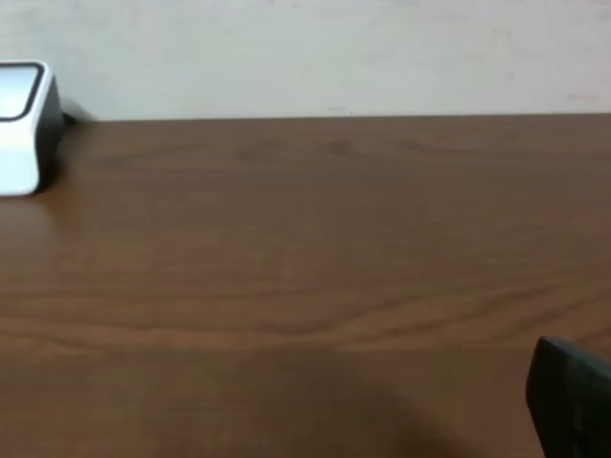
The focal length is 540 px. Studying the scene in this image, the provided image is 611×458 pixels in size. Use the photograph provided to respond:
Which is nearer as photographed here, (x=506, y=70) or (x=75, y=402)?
(x=75, y=402)

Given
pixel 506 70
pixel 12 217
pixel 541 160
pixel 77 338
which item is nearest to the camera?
pixel 77 338

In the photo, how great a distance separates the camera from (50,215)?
420mm

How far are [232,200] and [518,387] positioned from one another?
251mm

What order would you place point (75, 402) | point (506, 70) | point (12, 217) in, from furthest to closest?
point (506, 70)
point (12, 217)
point (75, 402)

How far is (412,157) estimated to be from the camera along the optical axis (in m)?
0.53

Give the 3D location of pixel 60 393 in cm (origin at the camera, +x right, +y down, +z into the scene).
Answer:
(-13.2, 8.9, 28.2)

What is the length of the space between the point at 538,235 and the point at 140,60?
1.339 ft

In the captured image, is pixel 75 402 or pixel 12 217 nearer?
pixel 75 402

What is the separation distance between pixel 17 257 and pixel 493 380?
1.059 ft

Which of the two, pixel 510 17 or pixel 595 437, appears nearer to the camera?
pixel 595 437

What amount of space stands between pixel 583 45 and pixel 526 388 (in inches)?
23.14

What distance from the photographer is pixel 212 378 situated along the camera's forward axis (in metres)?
0.30

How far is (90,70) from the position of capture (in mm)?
544

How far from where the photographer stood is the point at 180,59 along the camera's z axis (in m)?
0.55

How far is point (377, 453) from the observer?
27.0 cm

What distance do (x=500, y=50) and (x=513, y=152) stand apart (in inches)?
4.50

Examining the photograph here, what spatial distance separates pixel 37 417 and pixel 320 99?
0.43 meters

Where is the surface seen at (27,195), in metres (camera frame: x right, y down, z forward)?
(-0.240, -0.028, 0.442)

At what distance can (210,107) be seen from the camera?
581 mm

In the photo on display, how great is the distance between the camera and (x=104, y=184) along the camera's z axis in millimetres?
464

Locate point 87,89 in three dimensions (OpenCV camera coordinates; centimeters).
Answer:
(-23.6, -15.1, 55.4)

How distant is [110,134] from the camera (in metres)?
0.55
